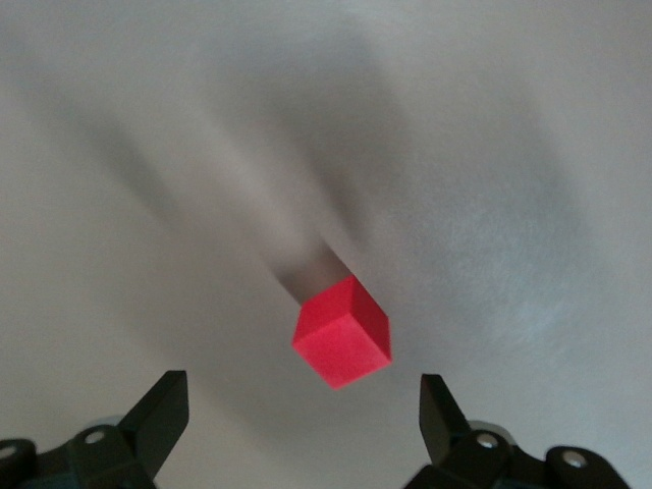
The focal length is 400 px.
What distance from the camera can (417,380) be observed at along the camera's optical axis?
0.220 m

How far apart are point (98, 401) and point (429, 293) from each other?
21.8 centimetres

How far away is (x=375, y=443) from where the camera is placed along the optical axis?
24.3 cm

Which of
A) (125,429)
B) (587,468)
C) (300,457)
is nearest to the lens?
(587,468)

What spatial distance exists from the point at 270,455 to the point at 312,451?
0.029 m

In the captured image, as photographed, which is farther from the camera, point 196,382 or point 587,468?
point 196,382

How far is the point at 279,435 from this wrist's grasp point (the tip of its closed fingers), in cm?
10.4

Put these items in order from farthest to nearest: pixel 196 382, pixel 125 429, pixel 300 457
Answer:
pixel 300 457, pixel 196 382, pixel 125 429

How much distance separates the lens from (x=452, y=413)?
120mm

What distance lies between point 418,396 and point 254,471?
5.11 inches

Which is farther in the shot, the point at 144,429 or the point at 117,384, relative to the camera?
the point at 117,384

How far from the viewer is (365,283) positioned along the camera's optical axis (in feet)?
0.646

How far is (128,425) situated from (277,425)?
145 millimetres

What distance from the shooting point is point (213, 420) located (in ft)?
0.814

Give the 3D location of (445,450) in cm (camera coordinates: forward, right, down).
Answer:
(11.4, 3.4, 5.9)

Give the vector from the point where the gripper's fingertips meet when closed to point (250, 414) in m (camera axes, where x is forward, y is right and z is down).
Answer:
(0.079, -0.039, 0.040)

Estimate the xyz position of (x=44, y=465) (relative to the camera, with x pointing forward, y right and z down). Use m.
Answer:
(0.101, -0.073, 0.056)

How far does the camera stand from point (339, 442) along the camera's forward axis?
246mm

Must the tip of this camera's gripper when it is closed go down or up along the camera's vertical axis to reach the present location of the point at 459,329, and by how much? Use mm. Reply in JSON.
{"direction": "up", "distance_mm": 21}

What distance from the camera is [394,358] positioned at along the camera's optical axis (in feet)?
0.707

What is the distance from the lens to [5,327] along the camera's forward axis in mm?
229

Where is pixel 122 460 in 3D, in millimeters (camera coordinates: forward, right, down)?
(91, -48, 49)

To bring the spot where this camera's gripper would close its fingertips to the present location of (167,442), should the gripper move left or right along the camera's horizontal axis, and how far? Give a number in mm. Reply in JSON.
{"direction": "left", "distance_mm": 44}

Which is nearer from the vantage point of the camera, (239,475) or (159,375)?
(159,375)

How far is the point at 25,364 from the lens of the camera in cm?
24.1

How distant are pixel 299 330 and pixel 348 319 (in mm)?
30

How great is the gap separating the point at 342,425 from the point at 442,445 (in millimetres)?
133
